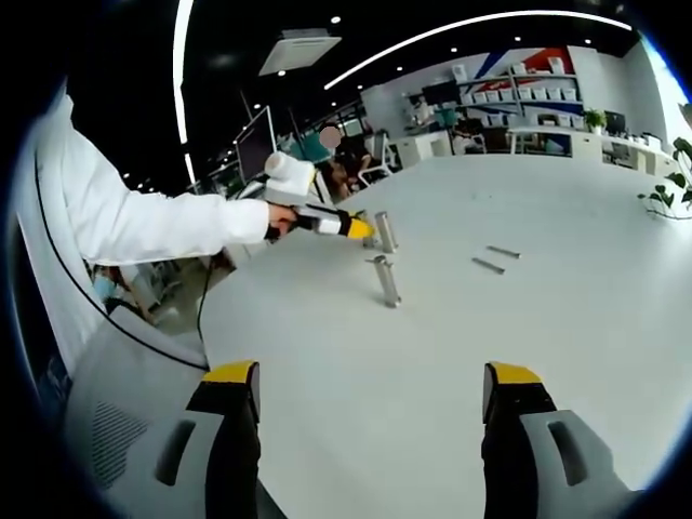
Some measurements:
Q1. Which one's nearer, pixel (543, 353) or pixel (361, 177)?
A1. pixel (543, 353)

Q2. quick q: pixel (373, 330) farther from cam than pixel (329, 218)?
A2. nope

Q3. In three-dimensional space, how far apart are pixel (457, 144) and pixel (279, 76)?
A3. 355.8 cm

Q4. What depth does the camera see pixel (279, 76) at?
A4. 294.1 cm

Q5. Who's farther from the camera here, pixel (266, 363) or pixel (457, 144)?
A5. pixel (457, 144)

